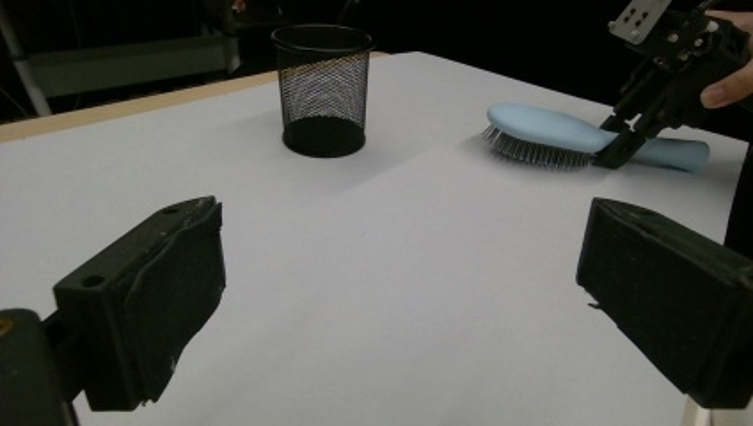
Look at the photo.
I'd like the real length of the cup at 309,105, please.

127mm

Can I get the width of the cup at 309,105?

76mm

